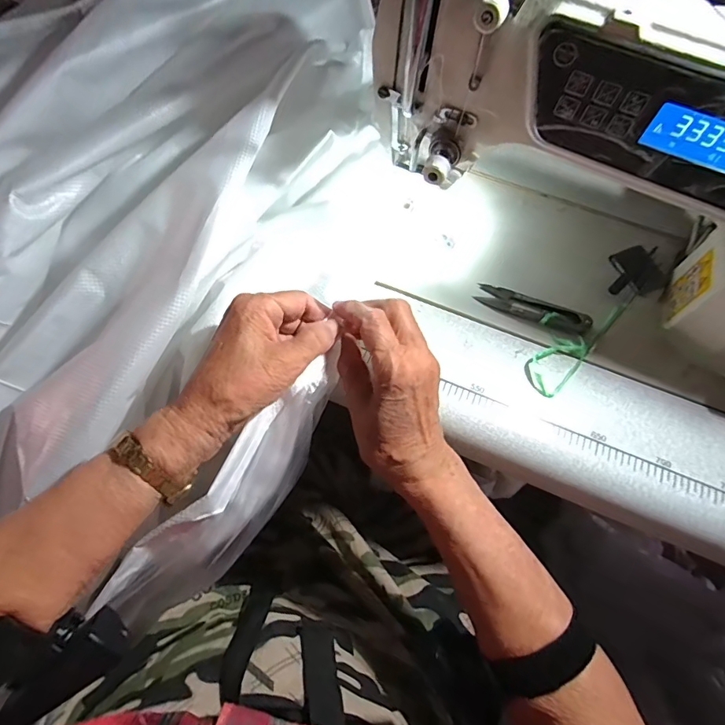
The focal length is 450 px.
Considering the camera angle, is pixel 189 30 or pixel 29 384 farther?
pixel 189 30

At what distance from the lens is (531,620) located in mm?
270

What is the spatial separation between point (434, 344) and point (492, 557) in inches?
6.64

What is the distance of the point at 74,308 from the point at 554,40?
1.159 ft

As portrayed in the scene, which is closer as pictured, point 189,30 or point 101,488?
point 101,488

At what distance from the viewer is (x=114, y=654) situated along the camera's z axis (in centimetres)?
26.9

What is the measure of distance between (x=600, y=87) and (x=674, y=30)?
0.119 ft

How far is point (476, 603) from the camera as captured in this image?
284 millimetres

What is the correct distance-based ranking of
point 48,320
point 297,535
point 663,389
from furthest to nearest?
1. point 297,535
2. point 663,389
3. point 48,320

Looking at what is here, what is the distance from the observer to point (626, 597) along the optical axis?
749 millimetres

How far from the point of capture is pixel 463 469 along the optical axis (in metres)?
0.313

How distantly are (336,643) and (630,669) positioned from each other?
64.8 centimetres

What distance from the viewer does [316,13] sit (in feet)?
1.379

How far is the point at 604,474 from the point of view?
0.340 m

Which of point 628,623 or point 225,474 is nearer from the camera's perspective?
point 225,474

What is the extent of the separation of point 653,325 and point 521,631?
0.281 metres

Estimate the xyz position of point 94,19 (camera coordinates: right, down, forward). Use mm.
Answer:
(-224, -287, 377)

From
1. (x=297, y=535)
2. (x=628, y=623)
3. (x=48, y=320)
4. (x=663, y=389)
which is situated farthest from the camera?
(x=628, y=623)

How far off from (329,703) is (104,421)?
0.788 ft

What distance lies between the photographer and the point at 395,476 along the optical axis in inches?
11.89

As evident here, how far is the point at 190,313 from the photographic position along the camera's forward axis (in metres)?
0.345

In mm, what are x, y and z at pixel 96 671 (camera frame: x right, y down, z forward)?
(-157, 182, 266)

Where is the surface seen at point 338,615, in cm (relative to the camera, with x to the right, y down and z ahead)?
(-2.1, 22.6, 40.4)
